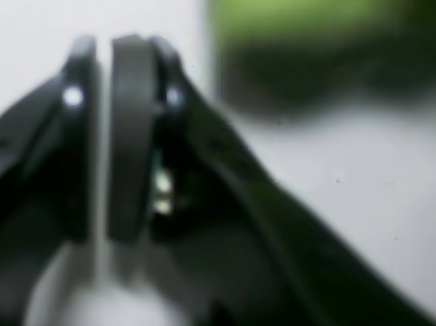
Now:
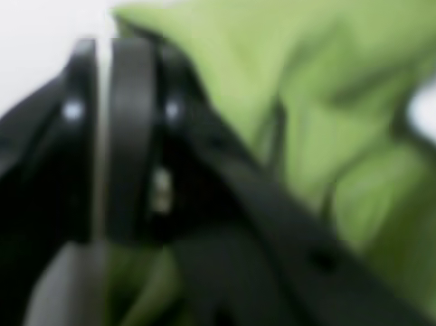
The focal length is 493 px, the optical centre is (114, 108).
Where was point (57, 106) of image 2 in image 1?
on the gripper
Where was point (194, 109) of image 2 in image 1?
on the gripper
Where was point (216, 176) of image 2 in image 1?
on the gripper
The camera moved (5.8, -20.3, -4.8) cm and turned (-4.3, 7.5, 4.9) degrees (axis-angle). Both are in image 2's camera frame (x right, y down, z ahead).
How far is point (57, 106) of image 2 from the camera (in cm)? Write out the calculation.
Same point in image 1: it moves with the camera, so can't triangulate
Depth by eye ≈ 9.6 cm
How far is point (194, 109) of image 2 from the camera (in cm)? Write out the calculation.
Same point in image 1: it moves with the camera, so can't triangulate
Depth by eye ≈ 9.8 cm
